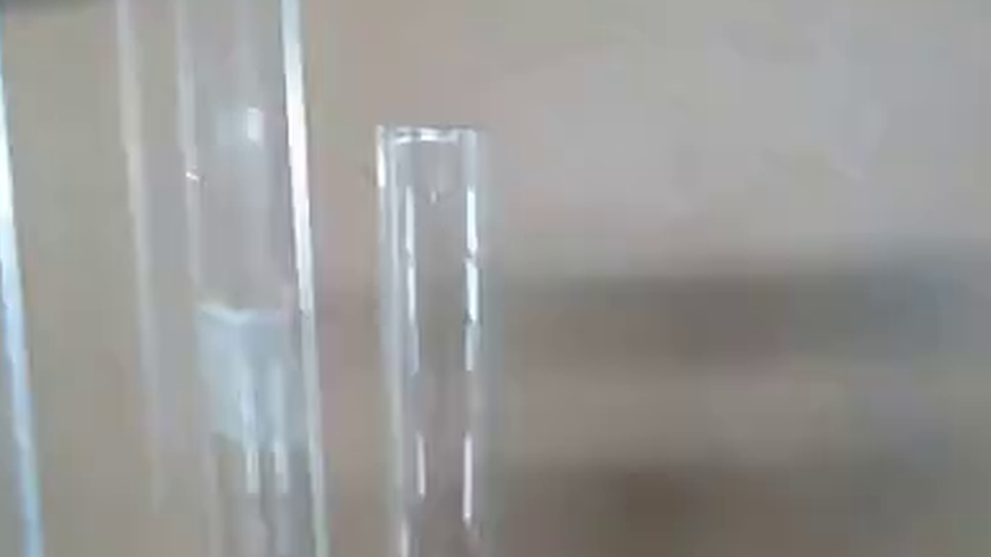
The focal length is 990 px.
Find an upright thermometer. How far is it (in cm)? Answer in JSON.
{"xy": [438, 463], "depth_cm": 33.2}
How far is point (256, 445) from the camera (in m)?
0.347
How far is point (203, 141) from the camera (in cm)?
33.8
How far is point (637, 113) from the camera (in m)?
0.310
